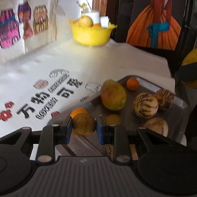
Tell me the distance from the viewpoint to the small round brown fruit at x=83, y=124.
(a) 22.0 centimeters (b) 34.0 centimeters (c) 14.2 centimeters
(c)

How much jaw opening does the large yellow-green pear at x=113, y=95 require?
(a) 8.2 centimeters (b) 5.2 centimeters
(b)

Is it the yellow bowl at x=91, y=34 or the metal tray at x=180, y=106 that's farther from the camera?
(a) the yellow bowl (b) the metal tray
(a)

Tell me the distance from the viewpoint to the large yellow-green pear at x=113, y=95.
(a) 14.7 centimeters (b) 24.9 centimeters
(b)

